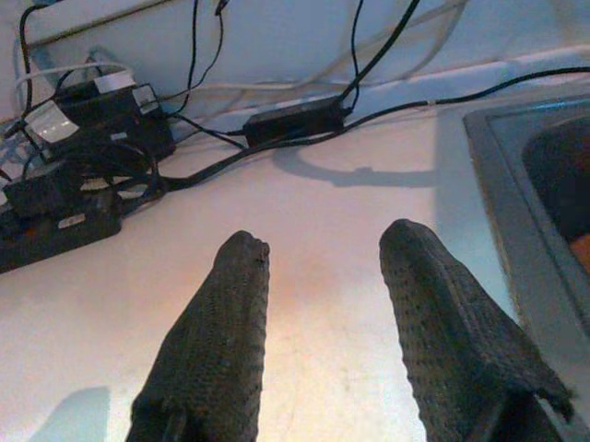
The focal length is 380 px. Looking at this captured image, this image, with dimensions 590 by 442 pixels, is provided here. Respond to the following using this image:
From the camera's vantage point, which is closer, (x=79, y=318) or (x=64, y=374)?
(x=64, y=374)

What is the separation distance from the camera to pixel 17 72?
1.786ft

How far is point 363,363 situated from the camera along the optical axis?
0.166 meters

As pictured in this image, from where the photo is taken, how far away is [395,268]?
0.090m

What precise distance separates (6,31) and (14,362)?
1.795ft

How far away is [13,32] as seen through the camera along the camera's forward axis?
1.783 ft

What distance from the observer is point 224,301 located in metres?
0.070

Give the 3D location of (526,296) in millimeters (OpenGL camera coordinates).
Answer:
(109, -35, -174)

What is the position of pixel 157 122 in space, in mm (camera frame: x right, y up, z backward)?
(-201, 144, -526)

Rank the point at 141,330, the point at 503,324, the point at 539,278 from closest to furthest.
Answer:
1. the point at 503,324
2. the point at 539,278
3. the point at 141,330

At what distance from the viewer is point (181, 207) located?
1.233 feet

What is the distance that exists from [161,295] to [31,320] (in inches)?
3.99

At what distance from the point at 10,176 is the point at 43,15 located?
0.239 m

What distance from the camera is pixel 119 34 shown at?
53.1cm

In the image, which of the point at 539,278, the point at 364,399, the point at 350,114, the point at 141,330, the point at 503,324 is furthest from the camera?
the point at 350,114

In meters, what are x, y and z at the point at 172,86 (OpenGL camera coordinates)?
(-0.183, 0.203, -0.541)

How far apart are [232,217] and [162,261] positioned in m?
0.070

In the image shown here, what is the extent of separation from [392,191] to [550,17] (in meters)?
0.296

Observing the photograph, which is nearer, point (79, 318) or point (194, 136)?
point (79, 318)

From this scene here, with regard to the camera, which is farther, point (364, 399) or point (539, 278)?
point (539, 278)

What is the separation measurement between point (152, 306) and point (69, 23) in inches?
19.75

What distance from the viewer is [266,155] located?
447 mm

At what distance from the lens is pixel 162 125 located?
1.754 ft
